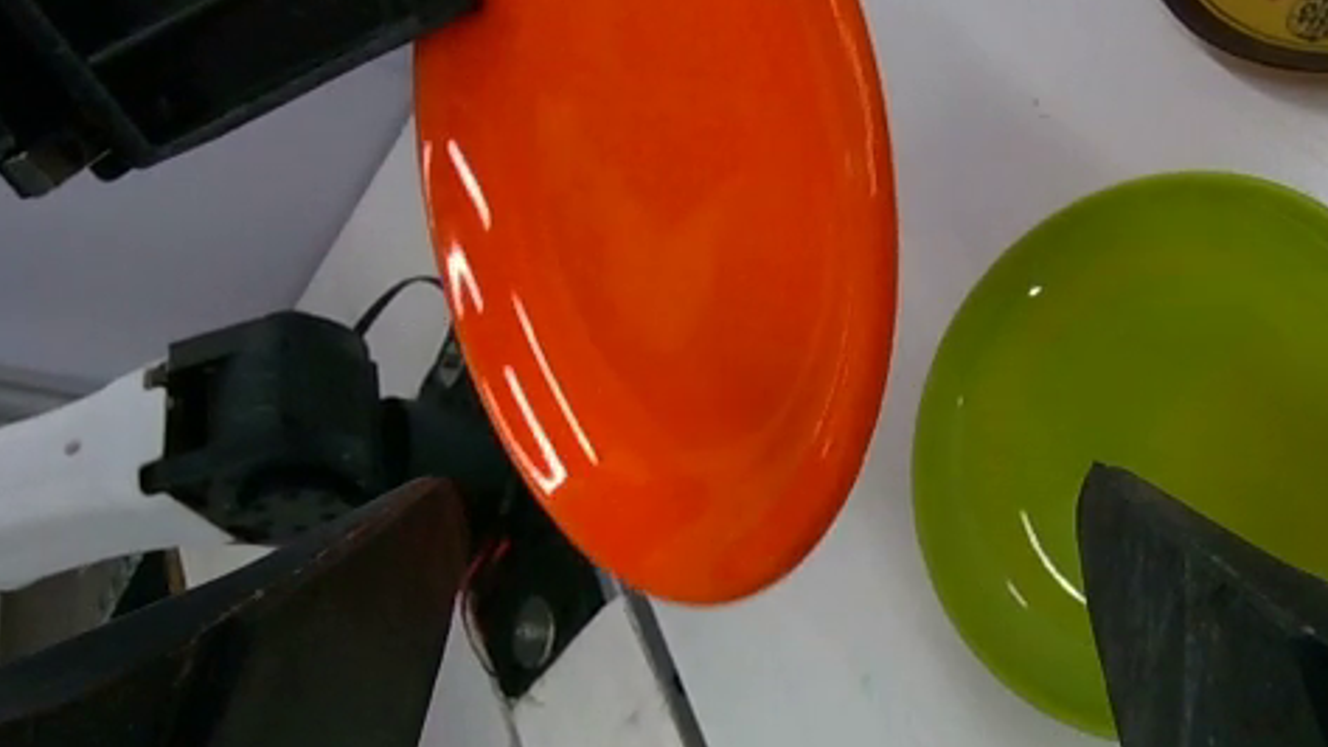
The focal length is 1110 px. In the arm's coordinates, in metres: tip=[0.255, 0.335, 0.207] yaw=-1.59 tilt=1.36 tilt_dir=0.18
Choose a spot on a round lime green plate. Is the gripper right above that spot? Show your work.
Round lime green plate: pixel (1205, 335)
Where the gripper would land: (826, 509)
Offset right in the picture: about -0.002 m
Offset up in the picture: about 0.076 m
Picture right, in the arm's axes = (cos(yaw), sin(yaw)) = (cos(-1.59), sin(-1.59)) = (-0.019, -1.000)
Picture up, in the arm's axes = (-sin(yaw), cos(yaw)) = (1.000, -0.019)
Move = offset right * picture right + offset up * picture up = -0.002 * (-0.019, -1.000) + 0.076 * (1.000, -0.019) = (0.076, 0.001) m
Target = tip + move = (0.255, 0.335) + (0.076, 0.001) = (0.331, 0.336) m
Distance to move = sqrt(0.076^2 + 0.001^2) = 0.076 m
Lined up (within 0.02 m)? 0.076 >= 0.02, so no
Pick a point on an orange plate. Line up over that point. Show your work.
Orange plate: pixel (655, 144)
Where the gripper would land: (826, 509)
Offset right in the picture: about -0.034 m
Offset up in the picture: about 0.072 m
Picture right, in the arm's axes = (cos(yaw), sin(yaw)) = (cos(-1.59), sin(-1.59)) = (-0.019, -1.000)
Picture up, in the arm's axes = (-sin(yaw), cos(yaw)) = (1.000, -0.019)
Move = offset right * picture right + offset up * picture up = -0.034 * (-0.019, -1.000) + 0.072 * (1.000, -0.019) = (0.073, 0.033) m
Target = tip + move = (0.255, 0.335) + (0.073, 0.033) = (0.328, 0.368) m
Distance to move = sqrt(0.073^2 + 0.033^2) = 0.080 m
Lined up already (within 0.02 m)? 0.080 >= 0.02, so no
